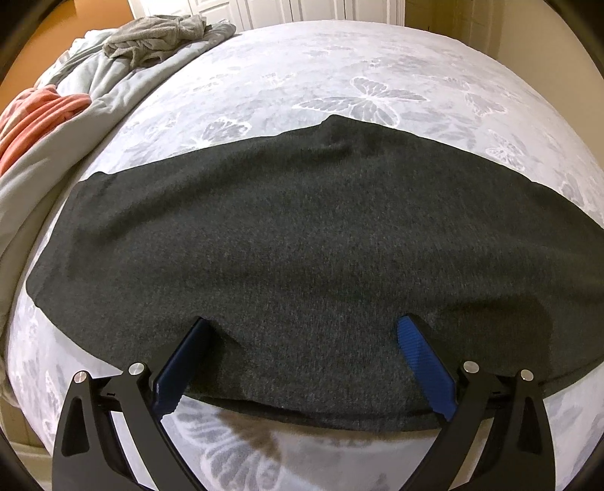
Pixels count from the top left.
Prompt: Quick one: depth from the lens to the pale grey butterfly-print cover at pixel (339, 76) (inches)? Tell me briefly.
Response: It's 10.8 inches away.

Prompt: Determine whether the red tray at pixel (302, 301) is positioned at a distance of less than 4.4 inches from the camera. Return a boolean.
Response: I don't see a red tray.

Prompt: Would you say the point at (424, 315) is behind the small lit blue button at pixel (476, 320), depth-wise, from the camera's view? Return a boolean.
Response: I can't see the small lit blue button here.

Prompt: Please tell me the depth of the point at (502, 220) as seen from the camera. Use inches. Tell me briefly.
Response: Estimated at 5.0 inches.

